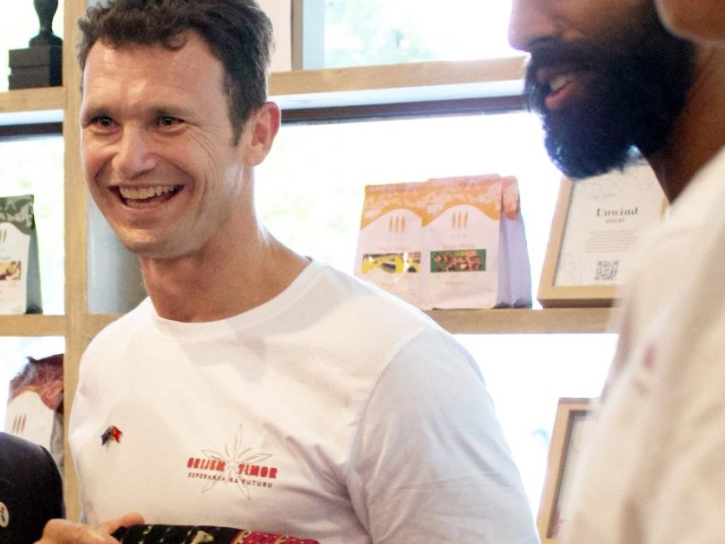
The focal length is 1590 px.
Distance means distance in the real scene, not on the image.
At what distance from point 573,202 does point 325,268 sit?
3.43ft

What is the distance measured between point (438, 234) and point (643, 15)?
1.38 m

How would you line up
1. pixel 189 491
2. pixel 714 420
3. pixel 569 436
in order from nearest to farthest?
1. pixel 714 420
2. pixel 189 491
3. pixel 569 436

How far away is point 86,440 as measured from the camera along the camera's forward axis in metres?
1.98

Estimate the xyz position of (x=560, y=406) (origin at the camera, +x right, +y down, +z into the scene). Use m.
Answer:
(0.36, 0.25, 2.96)

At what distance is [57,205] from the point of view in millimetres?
3588

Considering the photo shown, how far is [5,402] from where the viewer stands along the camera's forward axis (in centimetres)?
340

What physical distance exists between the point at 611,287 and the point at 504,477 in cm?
107

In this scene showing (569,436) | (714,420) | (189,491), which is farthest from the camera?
(569,436)

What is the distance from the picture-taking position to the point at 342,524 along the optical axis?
180 cm

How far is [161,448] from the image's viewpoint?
6.04 feet

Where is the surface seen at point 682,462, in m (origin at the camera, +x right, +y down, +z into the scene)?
(0.10, 0.06, 0.49)

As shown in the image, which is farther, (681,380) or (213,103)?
(213,103)

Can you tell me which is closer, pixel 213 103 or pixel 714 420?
pixel 714 420

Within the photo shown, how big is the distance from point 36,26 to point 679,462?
3.31 m

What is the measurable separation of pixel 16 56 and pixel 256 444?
170 centimetres

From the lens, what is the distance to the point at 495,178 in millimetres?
2972

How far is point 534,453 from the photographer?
3158mm

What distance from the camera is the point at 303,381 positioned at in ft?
5.98

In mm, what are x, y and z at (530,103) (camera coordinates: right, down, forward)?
(176, -178, 1734)

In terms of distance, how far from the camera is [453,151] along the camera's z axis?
10.7ft

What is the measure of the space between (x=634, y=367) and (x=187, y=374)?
1363 millimetres
